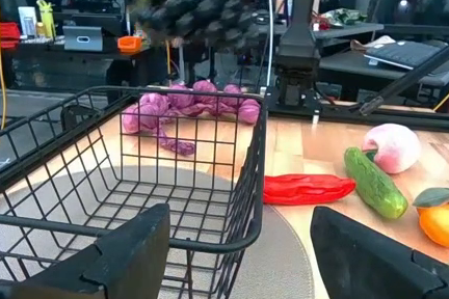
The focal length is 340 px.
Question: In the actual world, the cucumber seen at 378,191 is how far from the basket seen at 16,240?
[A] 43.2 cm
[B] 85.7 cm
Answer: [A] 43.2 cm

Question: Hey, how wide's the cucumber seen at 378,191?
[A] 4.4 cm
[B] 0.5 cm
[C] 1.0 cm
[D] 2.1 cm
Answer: [A] 4.4 cm

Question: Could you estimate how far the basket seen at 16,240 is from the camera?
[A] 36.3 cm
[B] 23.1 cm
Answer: [A] 36.3 cm

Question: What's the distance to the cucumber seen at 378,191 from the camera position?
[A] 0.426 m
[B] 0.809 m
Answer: [A] 0.426 m

